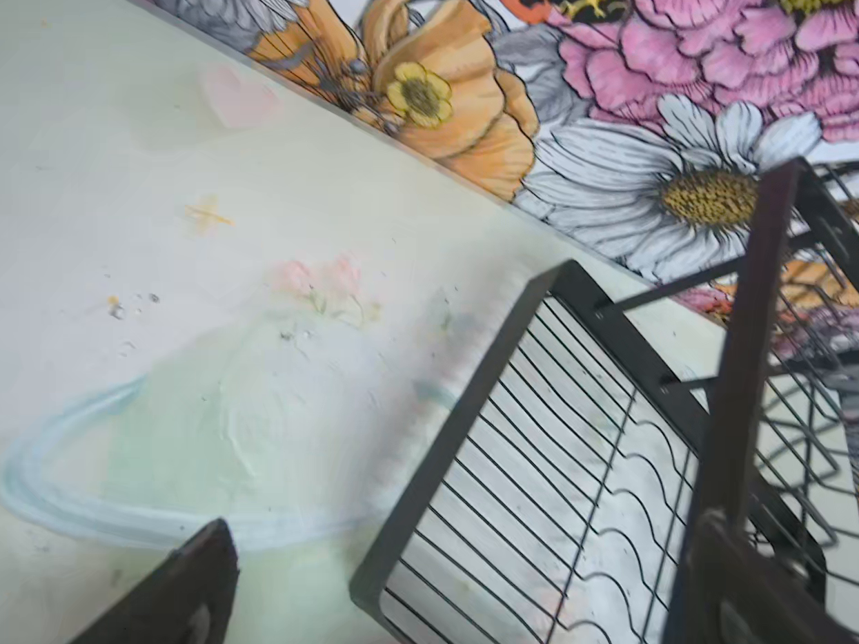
Which way is the dish rack at (623, 550), left or right of the gripper jaws?
Right.
Find the depth of the dish rack at (623, 550). Give it in mm. A rough figure will do.
~401mm.
